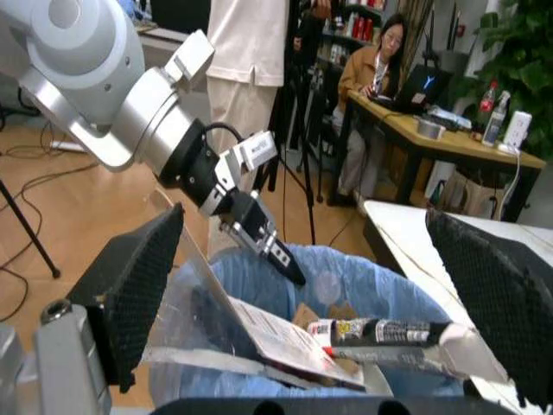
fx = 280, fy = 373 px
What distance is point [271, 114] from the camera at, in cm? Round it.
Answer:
111
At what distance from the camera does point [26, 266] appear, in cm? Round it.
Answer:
133
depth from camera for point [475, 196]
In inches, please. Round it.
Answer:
83
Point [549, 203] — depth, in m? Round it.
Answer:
2.30
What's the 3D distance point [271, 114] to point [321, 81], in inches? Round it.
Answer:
66
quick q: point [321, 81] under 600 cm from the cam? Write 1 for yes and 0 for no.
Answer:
1
